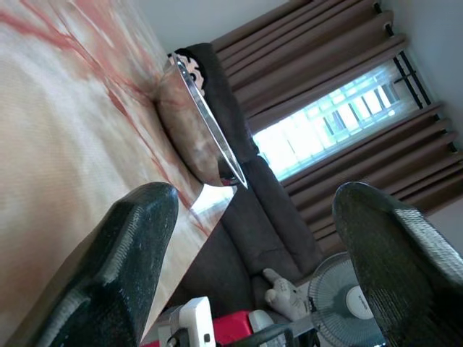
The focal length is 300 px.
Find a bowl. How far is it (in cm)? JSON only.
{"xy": [192, 128], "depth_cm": 30.4}
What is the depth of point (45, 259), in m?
0.088
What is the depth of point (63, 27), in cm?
19.6
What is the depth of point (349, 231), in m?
0.094
